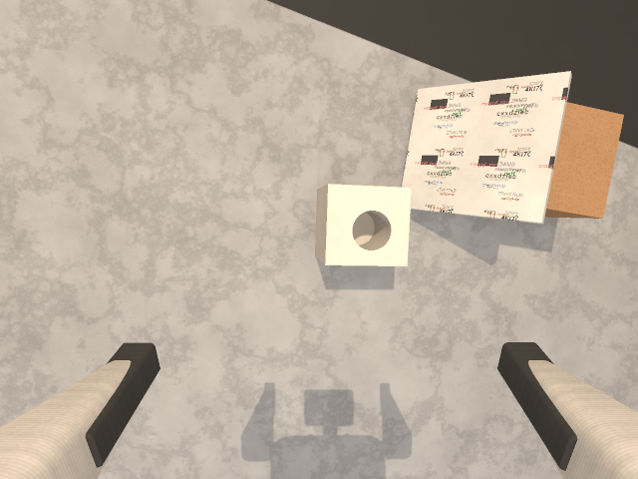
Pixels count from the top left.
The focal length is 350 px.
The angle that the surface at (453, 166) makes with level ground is 46 deg.
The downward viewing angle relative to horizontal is 81 deg.
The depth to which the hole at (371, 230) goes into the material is 5 cm.
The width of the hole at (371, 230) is 3 cm.
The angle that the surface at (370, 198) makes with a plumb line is 90 deg.
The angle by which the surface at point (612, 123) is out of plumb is 90 deg.
